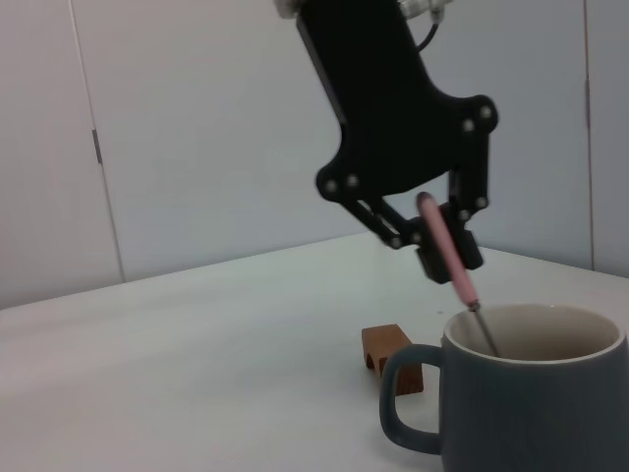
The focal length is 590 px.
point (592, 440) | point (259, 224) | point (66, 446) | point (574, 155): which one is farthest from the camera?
point (259, 224)

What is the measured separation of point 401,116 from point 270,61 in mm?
633

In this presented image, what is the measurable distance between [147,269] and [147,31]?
320mm

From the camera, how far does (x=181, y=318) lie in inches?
25.20

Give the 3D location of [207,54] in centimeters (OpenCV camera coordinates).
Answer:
(-15.6, -25.1, 82.3)

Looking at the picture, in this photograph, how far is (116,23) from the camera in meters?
0.771

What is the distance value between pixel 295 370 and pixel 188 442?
11.4cm

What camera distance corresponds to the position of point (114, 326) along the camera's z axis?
0.637 meters

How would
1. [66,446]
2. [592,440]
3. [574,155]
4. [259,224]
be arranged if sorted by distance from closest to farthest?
[592,440]
[66,446]
[574,155]
[259,224]

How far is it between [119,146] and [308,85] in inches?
11.26

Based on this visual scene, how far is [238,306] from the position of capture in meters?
0.662

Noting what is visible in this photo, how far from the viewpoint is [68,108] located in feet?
2.509

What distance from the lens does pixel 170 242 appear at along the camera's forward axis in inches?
33.25

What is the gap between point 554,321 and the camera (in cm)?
30.0

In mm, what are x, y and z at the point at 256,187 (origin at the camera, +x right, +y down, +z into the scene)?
(-97, -74, 883)

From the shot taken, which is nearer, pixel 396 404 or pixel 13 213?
pixel 396 404

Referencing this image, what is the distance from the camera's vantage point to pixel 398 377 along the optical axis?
1.367ft

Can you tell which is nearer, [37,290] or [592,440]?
[592,440]

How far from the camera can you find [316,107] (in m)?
0.902

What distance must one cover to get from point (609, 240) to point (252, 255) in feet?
1.601

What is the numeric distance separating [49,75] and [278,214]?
357 millimetres

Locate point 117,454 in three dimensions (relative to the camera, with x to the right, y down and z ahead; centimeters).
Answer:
(-13.0, 13.9, 38.3)

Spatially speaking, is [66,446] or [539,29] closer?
[66,446]
